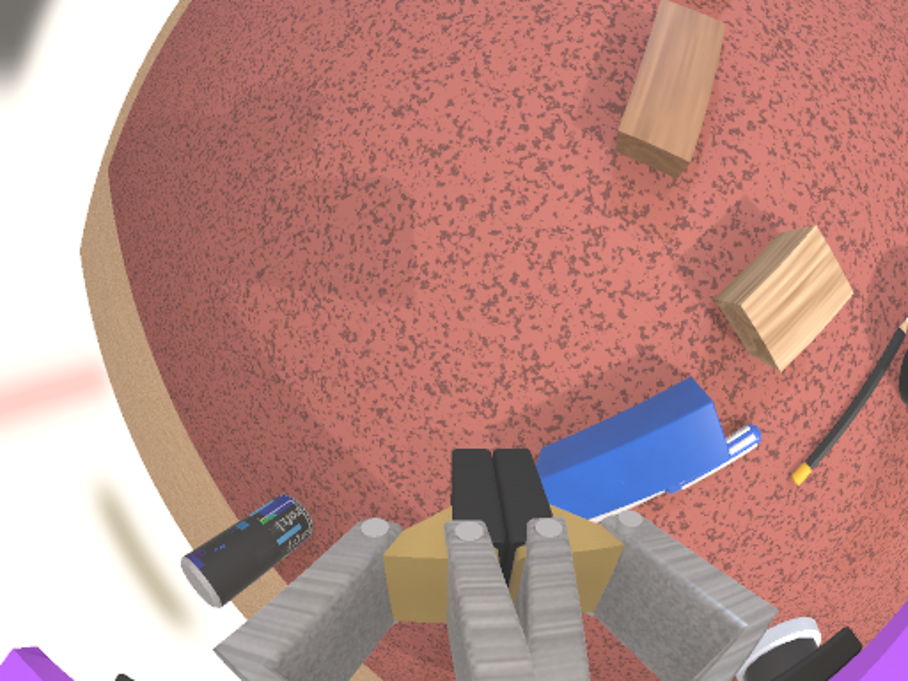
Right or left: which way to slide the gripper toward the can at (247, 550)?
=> left
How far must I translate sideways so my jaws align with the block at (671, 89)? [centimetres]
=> right: 9.7 centimetres
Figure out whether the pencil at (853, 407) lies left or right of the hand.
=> right
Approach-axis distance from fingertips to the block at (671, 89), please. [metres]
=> approx. 0.080 metres
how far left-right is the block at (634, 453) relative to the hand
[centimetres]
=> right: 7.7 centimetres
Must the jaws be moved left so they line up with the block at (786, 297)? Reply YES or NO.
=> NO
